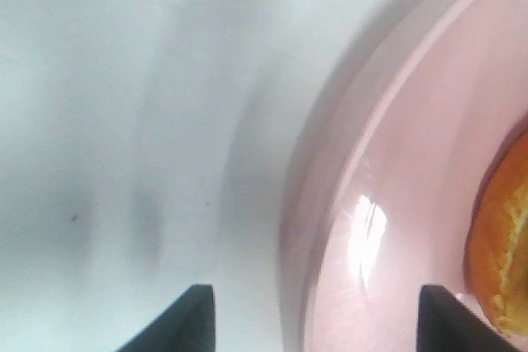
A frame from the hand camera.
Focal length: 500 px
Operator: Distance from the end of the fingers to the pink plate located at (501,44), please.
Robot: My estimate: 4.8 inches.
